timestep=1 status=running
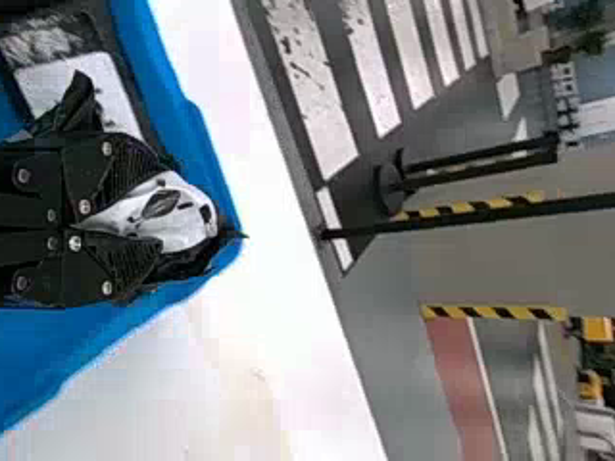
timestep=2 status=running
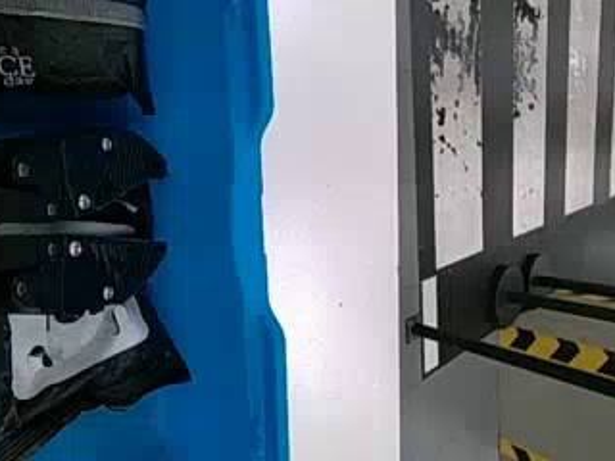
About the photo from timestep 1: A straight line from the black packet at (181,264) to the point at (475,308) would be 2.56 meters long.
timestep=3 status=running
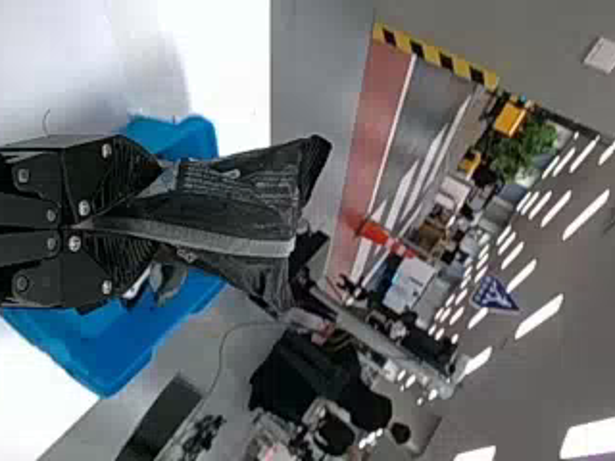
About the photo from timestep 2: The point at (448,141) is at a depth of 1.68 meters.
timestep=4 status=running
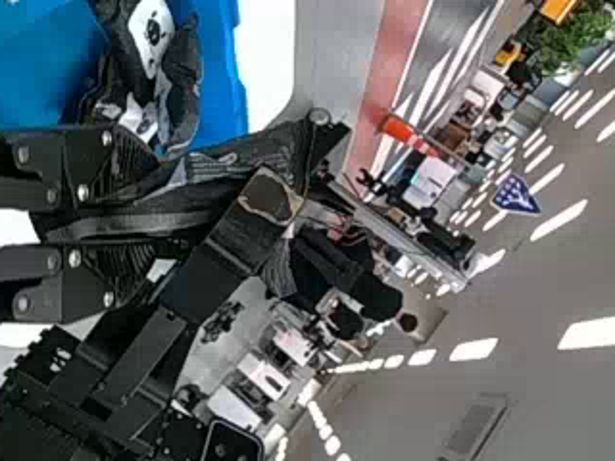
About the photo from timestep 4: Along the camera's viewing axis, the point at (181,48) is 0.38 meters out.
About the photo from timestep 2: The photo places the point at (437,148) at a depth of 1.64 meters.
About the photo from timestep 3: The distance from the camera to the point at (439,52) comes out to 2.36 meters.
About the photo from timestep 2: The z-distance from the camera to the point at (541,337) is 2.06 meters.
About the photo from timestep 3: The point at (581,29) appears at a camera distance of 1.91 meters.
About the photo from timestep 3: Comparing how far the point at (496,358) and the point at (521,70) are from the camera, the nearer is the point at (521,70).
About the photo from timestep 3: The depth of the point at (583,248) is 5.88 meters.
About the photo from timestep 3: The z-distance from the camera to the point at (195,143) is 0.41 meters.
